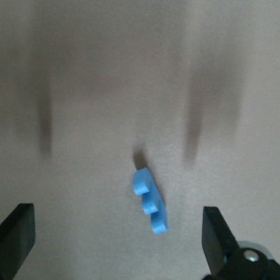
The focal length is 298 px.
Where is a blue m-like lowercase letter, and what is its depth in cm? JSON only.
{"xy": [148, 199], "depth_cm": 17.5}
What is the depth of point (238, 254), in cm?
10.8
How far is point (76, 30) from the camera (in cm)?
17.1
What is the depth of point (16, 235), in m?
0.13
